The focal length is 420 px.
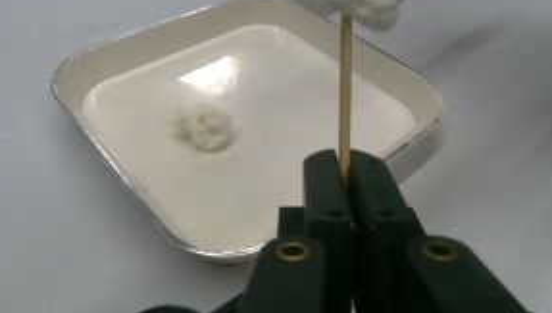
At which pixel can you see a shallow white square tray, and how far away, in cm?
(110, 52), 22.6 cm

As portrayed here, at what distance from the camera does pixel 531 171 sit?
0.196 metres

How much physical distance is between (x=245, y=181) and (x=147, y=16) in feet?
0.520

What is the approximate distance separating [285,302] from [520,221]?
16.3 cm

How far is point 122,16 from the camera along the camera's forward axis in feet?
0.919

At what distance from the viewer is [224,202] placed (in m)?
0.176

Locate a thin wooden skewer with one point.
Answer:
[347,75]

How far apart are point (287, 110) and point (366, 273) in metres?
0.155

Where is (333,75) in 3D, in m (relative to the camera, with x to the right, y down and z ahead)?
(0.033, -0.046, 0.239)

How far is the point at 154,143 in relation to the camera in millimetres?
198

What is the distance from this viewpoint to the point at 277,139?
0.202 meters

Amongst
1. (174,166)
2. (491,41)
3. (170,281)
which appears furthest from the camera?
(491,41)

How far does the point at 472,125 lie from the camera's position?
0.713 ft

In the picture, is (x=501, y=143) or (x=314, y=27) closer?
(x=501, y=143)

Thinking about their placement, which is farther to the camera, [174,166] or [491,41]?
[491,41]

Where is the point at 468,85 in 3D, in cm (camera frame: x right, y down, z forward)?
(11.4, -4.2, 24.2)

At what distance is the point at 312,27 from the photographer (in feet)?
0.842

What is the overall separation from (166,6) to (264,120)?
0.135 meters

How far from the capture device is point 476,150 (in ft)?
0.671
